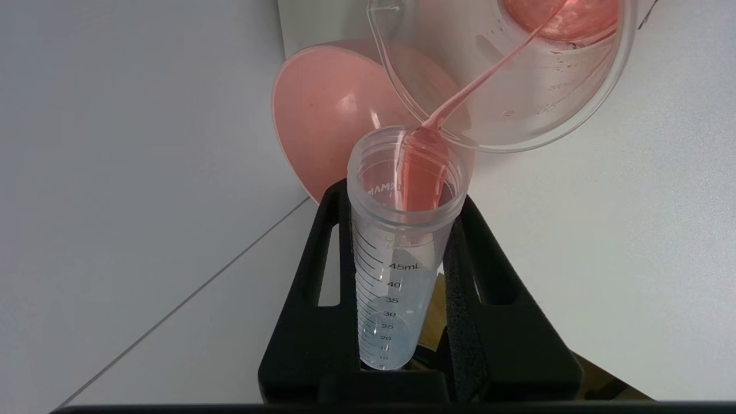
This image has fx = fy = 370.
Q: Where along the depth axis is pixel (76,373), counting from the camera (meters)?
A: 0.304 meters
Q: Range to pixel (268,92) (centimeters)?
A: 34.3 centimeters
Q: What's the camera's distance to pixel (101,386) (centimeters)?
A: 32.8 centimeters
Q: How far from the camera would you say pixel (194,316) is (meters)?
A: 0.390 meters
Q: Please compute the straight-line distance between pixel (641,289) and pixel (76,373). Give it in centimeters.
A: 44.3 centimeters
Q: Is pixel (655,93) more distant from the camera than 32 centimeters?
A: no
